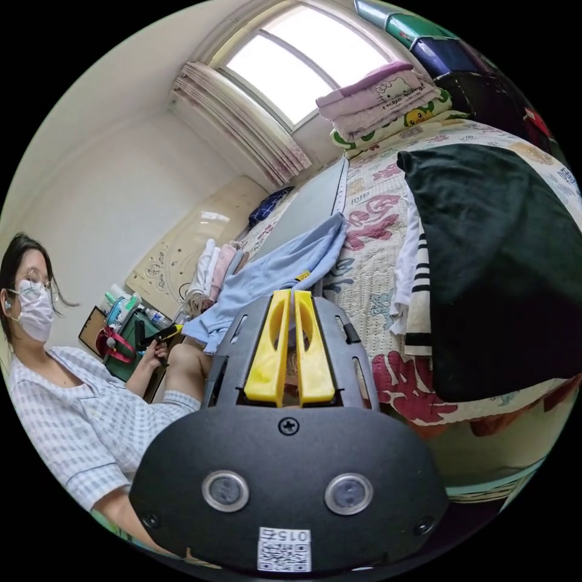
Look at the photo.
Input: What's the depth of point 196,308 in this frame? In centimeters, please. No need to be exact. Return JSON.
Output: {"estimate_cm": 90}
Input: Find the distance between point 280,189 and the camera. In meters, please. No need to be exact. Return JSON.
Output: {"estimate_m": 2.16}
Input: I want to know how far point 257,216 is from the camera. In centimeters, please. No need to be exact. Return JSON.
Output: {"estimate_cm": 181}
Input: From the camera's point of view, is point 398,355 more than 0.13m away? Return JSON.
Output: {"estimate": true}
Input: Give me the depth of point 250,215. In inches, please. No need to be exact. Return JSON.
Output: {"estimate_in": 76}
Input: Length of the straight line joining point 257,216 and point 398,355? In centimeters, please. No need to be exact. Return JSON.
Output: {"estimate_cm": 197}
